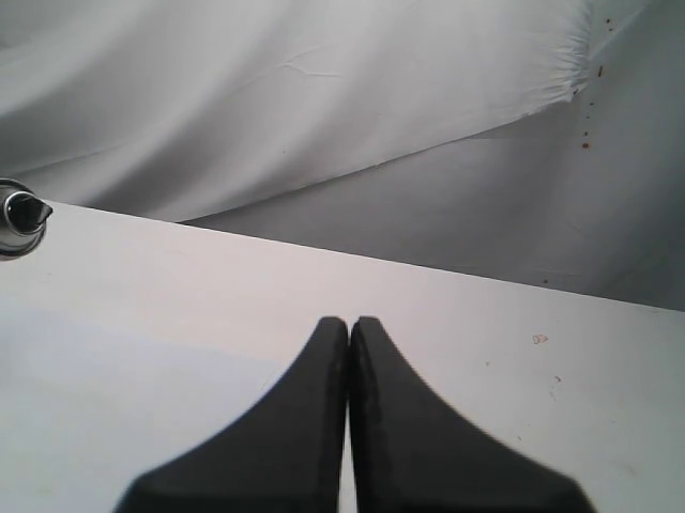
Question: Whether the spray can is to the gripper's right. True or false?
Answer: false

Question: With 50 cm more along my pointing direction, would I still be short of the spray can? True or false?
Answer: false

